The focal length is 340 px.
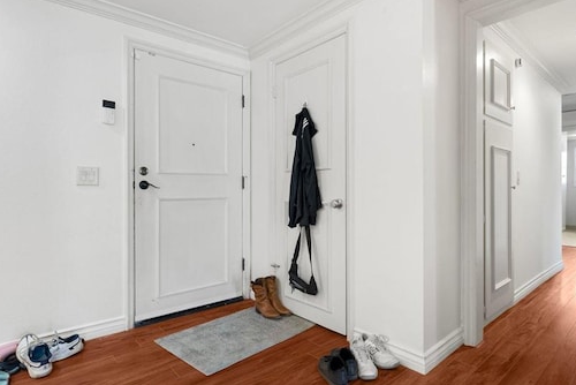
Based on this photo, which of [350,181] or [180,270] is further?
[180,270]

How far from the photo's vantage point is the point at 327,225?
8.13 ft

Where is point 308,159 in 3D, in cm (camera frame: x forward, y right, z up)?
(250, 15, 24)

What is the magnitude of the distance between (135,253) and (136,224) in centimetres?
21

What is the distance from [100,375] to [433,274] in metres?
1.91

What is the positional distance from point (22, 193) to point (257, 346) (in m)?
1.72

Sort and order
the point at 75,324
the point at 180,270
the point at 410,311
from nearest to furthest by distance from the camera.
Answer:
the point at 410,311 → the point at 75,324 → the point at 180,270

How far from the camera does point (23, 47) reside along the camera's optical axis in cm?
212

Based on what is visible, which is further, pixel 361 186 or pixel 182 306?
pixel 182 306

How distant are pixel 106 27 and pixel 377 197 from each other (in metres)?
2.19

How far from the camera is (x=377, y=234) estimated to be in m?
2.08

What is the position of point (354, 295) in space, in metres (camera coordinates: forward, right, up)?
(2.24, 0.43, -0.67)

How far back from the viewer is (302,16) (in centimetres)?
252

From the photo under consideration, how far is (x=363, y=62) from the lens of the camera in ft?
6.98

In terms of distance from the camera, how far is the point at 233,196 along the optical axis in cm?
310

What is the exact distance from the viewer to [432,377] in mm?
1815

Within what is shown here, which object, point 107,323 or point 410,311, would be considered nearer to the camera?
point 410,311

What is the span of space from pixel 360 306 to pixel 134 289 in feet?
5.32

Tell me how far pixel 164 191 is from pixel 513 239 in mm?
2863

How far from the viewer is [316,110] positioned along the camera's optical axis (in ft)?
8.29

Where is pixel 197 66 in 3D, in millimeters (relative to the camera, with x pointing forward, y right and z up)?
(2858, -748, 1051)

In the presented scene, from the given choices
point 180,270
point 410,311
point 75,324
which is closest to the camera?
point 410,311

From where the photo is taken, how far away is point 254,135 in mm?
3138
